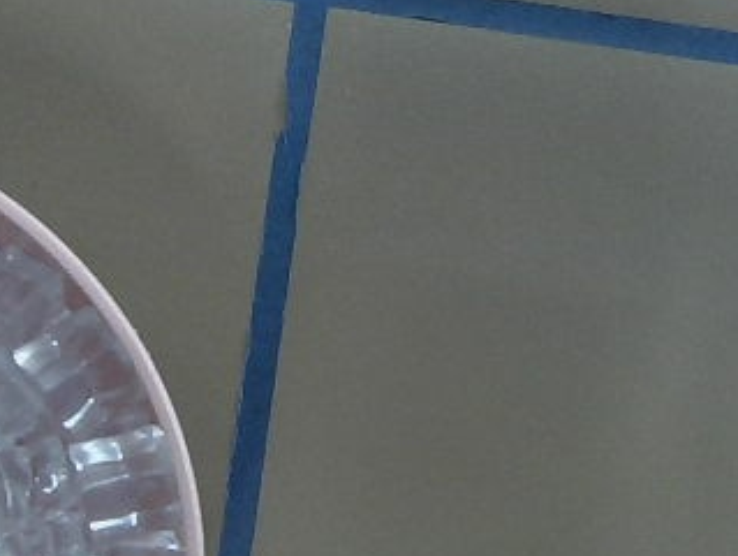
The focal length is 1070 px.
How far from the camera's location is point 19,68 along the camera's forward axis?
329 millimetres

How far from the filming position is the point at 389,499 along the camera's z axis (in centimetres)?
32.5

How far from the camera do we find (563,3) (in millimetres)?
331

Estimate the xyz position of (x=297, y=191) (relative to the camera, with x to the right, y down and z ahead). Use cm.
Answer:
(-2.2, -2.6, 32.8)

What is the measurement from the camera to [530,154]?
32.9 centimetres

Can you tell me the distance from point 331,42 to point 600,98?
0.084 metres

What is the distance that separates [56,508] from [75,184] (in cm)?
10.4

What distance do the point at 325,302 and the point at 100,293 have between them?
0.103 metres

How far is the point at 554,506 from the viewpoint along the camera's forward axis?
0.325m

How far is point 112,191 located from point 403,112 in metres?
0.092

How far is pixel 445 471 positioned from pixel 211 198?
110 mm

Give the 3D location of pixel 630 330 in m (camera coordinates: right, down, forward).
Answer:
(0.081, 0.016, 0.327)

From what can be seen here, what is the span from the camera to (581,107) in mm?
330

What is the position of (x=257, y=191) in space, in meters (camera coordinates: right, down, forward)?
(-0.034, -0.026, 0.328)

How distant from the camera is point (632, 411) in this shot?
326 millimetres

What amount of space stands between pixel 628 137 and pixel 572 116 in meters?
0.018

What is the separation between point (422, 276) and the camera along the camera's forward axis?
327 millimetres

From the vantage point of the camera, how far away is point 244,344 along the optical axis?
1.070ft
